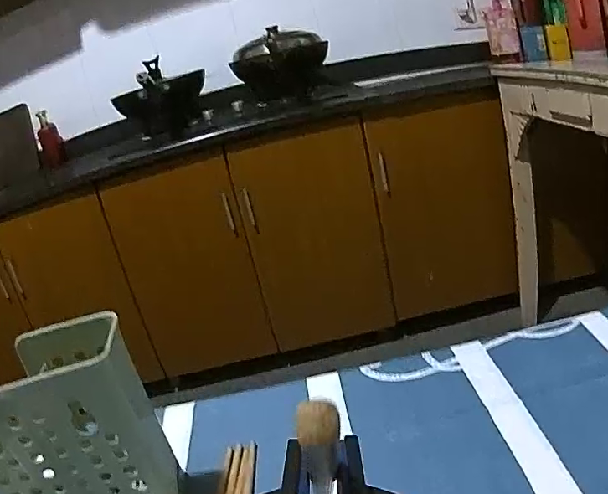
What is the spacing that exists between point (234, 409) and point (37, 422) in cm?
19.9

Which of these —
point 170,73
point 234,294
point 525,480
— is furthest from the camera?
point 170,73

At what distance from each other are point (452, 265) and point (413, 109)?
505 millimetres

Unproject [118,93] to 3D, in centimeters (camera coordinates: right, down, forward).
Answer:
(-71.7, -61.6, 187.3)

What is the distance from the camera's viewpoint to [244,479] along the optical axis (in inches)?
13.56

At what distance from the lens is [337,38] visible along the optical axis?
1874 mm

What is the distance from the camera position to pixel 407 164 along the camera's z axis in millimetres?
1459

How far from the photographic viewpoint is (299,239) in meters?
1.511

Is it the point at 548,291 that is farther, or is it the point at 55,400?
the point at 548,291

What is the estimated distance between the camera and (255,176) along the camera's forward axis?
4.728 ft

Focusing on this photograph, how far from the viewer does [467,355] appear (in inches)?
17.16

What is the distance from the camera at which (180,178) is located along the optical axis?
142.6cm

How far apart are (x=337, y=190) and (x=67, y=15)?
1322 mm

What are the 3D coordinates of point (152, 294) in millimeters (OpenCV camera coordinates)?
(-461, 136, 1530)

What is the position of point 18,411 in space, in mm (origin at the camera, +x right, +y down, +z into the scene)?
(-170, 90, 259)

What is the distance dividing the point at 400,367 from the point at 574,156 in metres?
1.347

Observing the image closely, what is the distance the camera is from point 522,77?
3.860 ft

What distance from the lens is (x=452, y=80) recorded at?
1.440 metres

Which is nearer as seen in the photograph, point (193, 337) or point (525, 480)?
point (525, 480)

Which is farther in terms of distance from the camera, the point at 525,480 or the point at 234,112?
the point at 234,112

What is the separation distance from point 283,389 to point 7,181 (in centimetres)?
189.9

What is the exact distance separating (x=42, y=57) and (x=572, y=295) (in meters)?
2.205

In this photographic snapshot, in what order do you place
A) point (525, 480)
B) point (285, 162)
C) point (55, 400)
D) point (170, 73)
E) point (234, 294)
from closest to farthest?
point (55, 400) < point (525, 480) < point (285, 162) < point (234, 294) < point (170, 73)
